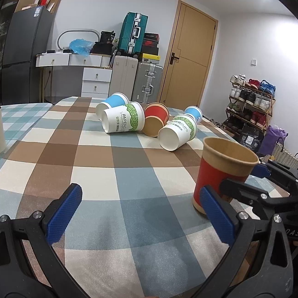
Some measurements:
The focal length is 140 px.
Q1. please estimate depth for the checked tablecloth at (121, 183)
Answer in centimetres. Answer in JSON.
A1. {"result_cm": 19.3}

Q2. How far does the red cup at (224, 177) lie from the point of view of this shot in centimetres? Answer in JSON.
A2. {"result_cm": 12.8}

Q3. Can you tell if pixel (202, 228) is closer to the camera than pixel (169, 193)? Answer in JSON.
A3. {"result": true}

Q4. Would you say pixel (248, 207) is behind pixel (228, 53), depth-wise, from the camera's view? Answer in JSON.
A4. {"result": false}

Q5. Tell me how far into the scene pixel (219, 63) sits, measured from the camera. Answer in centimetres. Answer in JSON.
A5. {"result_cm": 207.1}

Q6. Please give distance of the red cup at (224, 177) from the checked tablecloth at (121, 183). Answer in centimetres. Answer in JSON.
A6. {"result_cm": 13.5}

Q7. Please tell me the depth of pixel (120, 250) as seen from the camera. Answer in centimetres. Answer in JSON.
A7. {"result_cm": 11.1}

